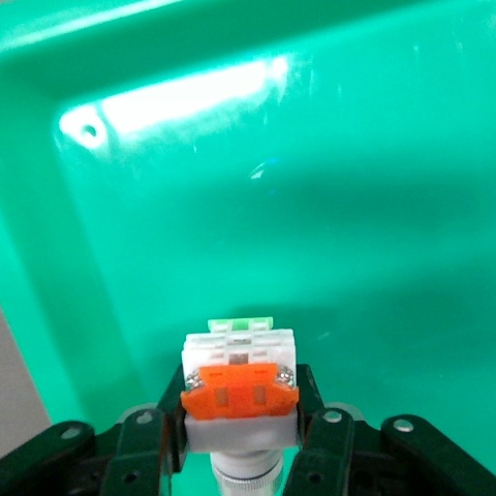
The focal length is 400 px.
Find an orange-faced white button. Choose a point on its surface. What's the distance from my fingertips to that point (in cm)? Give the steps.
Where the fingertips would meet: pixel (246, 403), depth ~ 16.4 cm
Orange-faced white button: pixel (240, 385), depth ~ 11.9 cm
Forward = object depth - fingertip depth = 11.9 - 16.4 = -4.5 cm
Right of the fingertips ~ 0.1 cm
Down from the fingertips ~ -2.2 cm
Straight-line distance = sqrt(forward**2 + right**2 + down**2) = sqrt((-4.5)**2 + 0.1**2 + (-2.2)**2) = 5.0 cm
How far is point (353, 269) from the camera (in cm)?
16.4
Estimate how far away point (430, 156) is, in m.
0.151
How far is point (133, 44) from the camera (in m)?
0.133
